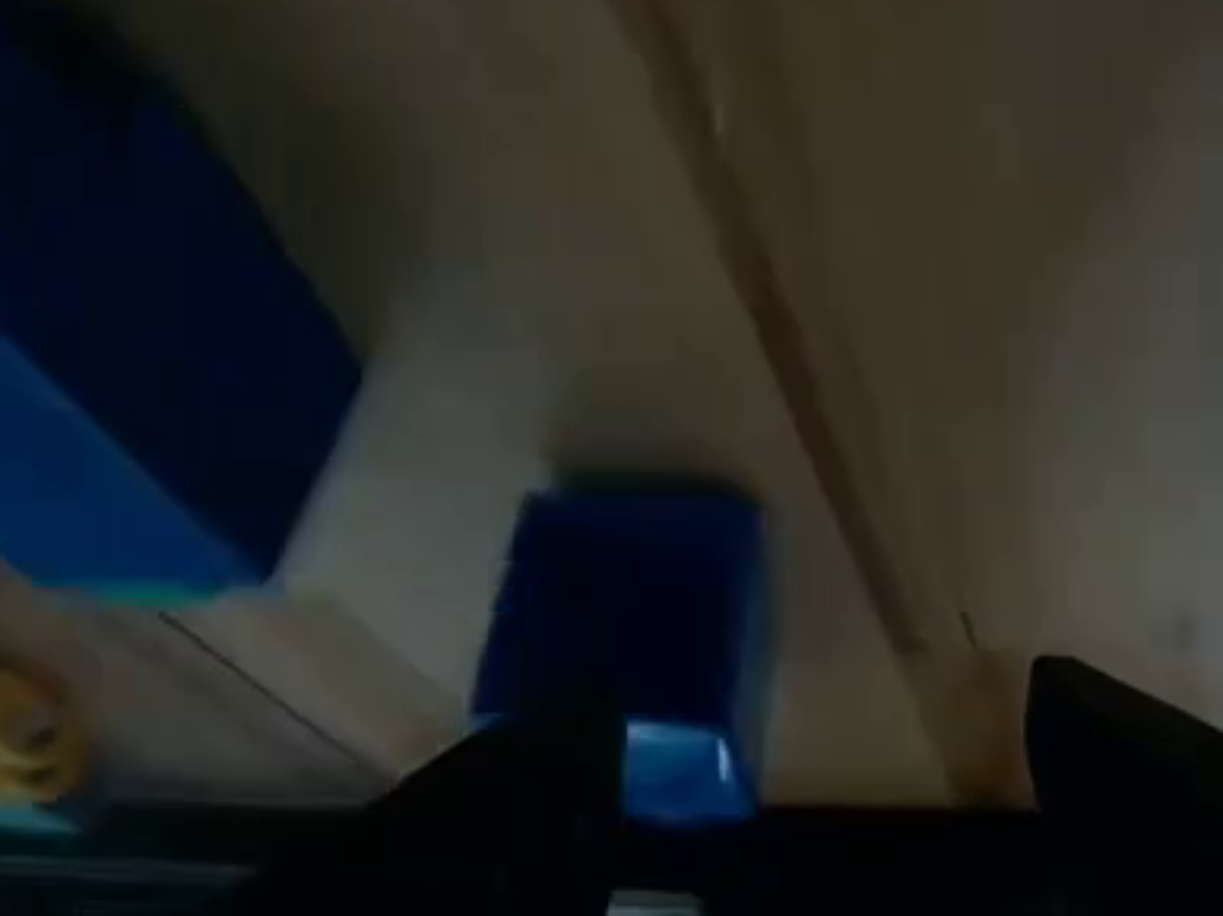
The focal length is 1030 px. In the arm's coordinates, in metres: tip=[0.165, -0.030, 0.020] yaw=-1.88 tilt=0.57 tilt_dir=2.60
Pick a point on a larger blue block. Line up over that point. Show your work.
Larger blue block: at (26, 305)
Where the gripper would land: (866, 478)
Gap right in the picture ≈ -0.070 m
Gap up in the picture ≈ 0.045 m
Picture right, in the arm's axes = (cos(yaw), sin(yaw)) = (cos(-1.88), sin(-1.88)) = (-0.304, -0.953)
Picture up, in the arm's axes = (-sin(yaw), cos(yaw)) = (0.953, -0.304)
Move = gap right · picture right + gap up · picture up = -0.070 · (-0.304, -0.953) + 0.045 · (0.953, -0.304) = (0.064, 0.053) m
Goal = tip + move = (0.165, -0.030) + (0.064, 0.053) = (0.229, 0.023) m
Length of the move = √(0.064² + 0.053²) = 0.083 m
Already lined up (within 0.02 m)? 0.083 ≥ 0.02, so no
